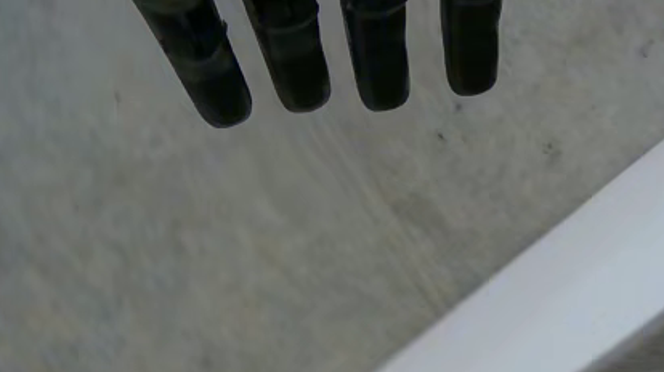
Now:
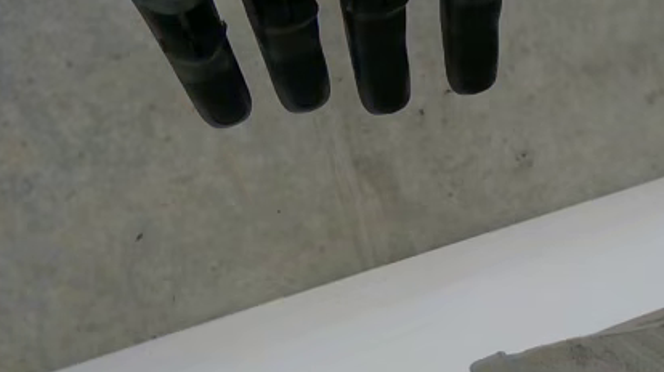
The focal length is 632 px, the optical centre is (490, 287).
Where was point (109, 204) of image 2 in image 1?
[165, 340]
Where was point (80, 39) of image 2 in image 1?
[78, 174]
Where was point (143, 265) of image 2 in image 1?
out of view
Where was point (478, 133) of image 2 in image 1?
[501, 139]
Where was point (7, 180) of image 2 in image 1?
[49, 353]
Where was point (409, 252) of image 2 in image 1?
[477, 283]
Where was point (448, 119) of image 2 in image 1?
[468, 135]
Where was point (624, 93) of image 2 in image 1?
[619, 54]
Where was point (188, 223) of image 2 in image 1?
[251, 332]
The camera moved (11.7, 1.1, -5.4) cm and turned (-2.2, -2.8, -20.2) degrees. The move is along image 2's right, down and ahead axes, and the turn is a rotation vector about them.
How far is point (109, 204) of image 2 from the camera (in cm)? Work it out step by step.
In image 1: (165, 340)
Lens distortion: small
Corrected for the turn = (165, 340) rotated by (2.2, 2.8, 20.2) degrees = (208, 208)
Parallax in x = 208 - 109 = 99 px
Pixels from centre = 208 - 490 = -282 px
Depth = (focal length * move right - pixels from centre * move ahead) / parallax = (632 * 11.7 - (-282) * (-5.4)) / 99 = (7394.4 - 1522.8) / 99 = 5871.6 / 99 = 59.3 cm
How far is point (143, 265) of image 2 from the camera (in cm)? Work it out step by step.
In image 1: out of view, so can't triangulate
Estimated depth ≈ 60.4 cm
